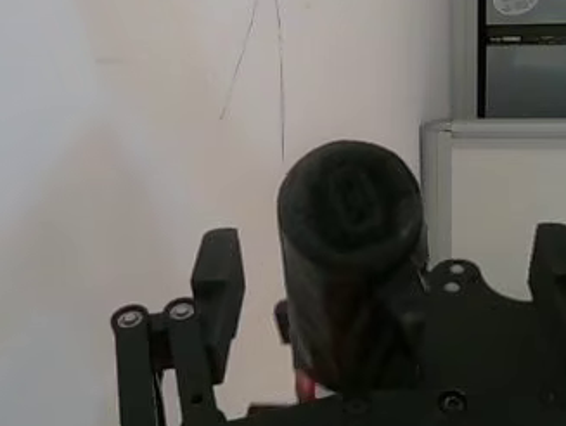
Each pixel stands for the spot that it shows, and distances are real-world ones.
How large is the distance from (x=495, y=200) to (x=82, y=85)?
2.384 ft

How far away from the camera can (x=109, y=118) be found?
11.13 inches

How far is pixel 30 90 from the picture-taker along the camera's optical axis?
0.240 meters

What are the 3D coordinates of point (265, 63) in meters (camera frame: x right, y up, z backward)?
(-0.010, 0.092, -0.416)

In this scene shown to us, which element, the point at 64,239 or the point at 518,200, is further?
the point at 518,200

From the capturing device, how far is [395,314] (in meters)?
0.153

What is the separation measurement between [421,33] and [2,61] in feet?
2.360

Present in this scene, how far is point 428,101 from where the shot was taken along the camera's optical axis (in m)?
0.973

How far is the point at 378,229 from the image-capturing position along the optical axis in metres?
0.148

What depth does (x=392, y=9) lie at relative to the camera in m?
0.707

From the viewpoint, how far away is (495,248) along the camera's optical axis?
2.979 ft

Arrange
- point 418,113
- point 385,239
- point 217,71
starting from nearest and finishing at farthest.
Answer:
point 385,239 < point 217,71 < point 418,113

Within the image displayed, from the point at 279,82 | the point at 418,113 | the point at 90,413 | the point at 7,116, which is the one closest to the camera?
the point at 7,116

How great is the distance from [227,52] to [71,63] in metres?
0.124

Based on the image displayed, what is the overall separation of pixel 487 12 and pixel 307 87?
2.438ft

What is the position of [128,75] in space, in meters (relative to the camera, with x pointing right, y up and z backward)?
(-0.063, 0.057, -0.289)

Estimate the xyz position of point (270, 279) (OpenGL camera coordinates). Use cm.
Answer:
(-0.7, -4.3, -46.1)

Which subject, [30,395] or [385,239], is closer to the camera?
[385,239]

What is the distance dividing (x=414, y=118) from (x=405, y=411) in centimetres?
78.5

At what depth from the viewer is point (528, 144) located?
0.867m

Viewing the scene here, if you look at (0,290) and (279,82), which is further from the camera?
(279,82)

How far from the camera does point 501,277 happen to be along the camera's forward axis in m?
0.915

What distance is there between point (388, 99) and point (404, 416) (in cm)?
62.9
